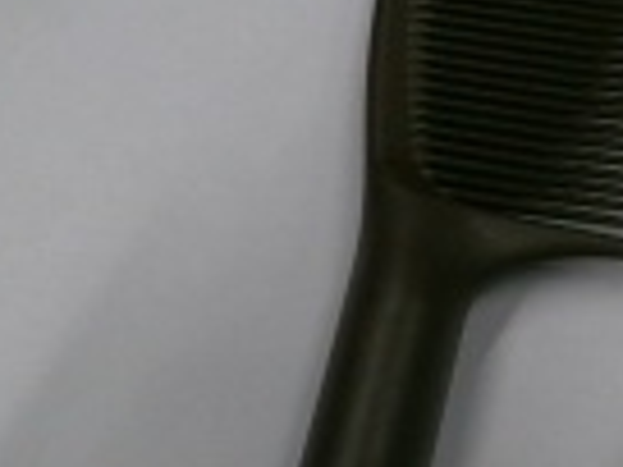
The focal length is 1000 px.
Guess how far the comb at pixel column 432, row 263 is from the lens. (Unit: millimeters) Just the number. 151
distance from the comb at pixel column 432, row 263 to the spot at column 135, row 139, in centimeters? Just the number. 6.5
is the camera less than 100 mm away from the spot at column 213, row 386 No
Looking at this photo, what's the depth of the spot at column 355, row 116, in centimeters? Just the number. 17.8
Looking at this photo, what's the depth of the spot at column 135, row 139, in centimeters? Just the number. 18.6
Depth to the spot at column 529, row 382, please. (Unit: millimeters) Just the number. 152
